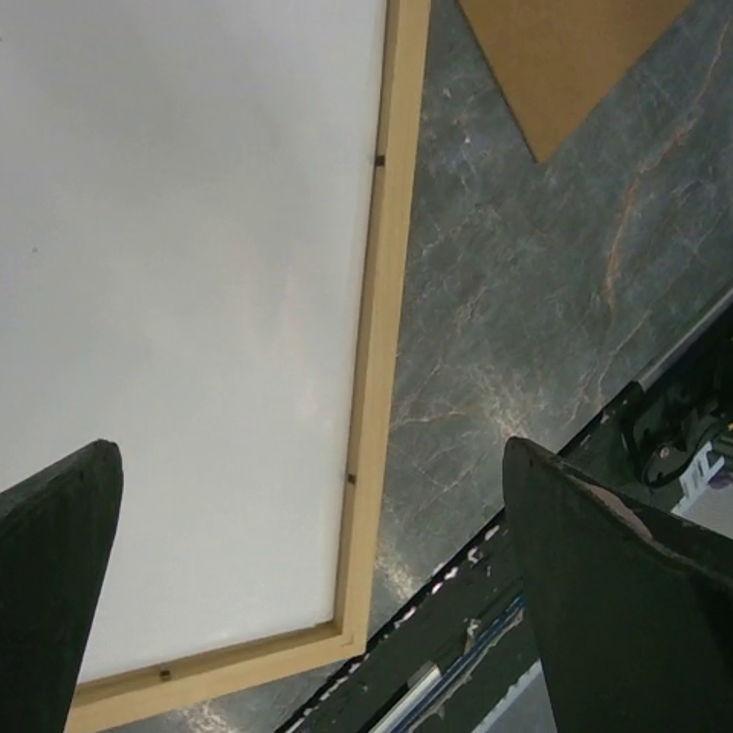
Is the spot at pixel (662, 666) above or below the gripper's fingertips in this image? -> below
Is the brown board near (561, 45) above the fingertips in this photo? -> yes
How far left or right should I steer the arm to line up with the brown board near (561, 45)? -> right by 12.4 cm
